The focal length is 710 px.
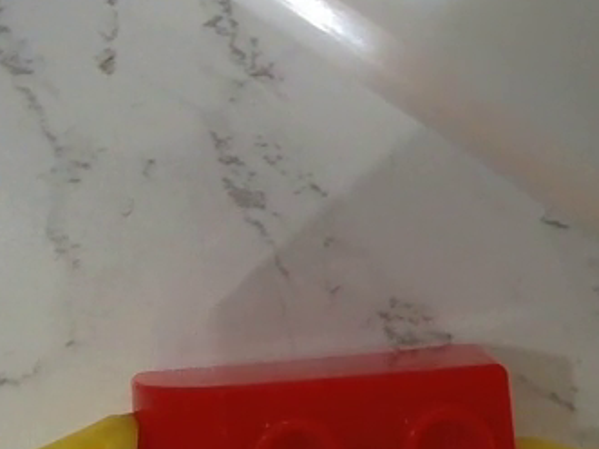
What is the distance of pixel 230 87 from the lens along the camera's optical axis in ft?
0.35

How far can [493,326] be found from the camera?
10.2 cm

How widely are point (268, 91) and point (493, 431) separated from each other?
57mm

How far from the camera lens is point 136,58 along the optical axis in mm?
107

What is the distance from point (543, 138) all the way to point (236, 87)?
5.1cm

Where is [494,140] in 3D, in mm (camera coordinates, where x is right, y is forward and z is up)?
(20, 73, 9)

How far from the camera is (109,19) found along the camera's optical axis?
0.11 m

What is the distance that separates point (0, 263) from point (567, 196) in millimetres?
80

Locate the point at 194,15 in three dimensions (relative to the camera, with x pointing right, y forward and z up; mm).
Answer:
(-16, 107, 32)

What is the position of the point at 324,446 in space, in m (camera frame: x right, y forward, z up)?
(0.003, 0.080, -0.025)

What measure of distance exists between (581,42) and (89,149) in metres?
0.07

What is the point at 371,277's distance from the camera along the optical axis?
10.3 centimetres

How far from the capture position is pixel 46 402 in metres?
0.10

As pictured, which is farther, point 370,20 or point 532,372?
point 532,372

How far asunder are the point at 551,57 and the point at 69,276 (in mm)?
74

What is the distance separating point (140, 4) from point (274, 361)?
0.06 m

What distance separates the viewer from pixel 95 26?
0.11 metres

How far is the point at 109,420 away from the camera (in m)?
0.09

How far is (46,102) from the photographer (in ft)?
0.35

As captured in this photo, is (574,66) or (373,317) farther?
(373,317)

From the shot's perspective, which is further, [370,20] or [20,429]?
[20,429]
